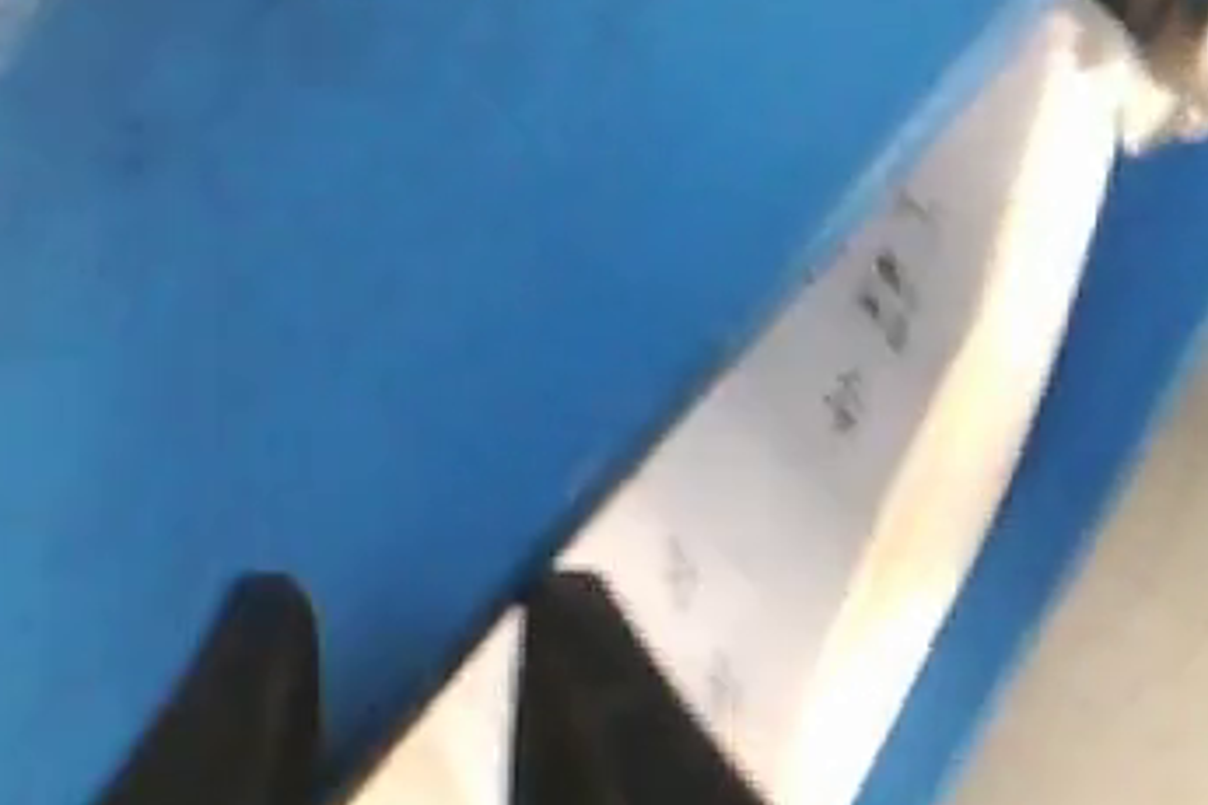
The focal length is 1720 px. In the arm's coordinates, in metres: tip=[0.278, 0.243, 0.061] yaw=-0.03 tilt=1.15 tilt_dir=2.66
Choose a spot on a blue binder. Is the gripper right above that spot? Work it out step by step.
Blue binder: pixel (411, 117)
Going straight down, the gripper lands at: (410, 700)
Gap right in the image ≈ -0.022 m
Gap up in the image ≈ 0.044 m
Image right, in the arm's axes = (cos(yaw), sin(yaw)) = (cos(-0.03), sin(-0.03)) = (1.000, -0.030)
Image up, in the arm's axes = (-sin(yaw), cos(yaw)) = (0.030, 1.000)
Move = gap right × image right + gap up × image up = -0.022 × (1.000, -0.030) + 0.044 × (0.030, 1.000) = (-0.021, 0.045) m
Goal = tip + move = (0.278, 0.243) + (-0.021, 0.045) = (0.257, 0.288) m
Distance to move = √((-0.021)² + 0.045²) = 0.050 m
Lined up (within 0.02 m)? 0.050 ≥ 0.02, so no
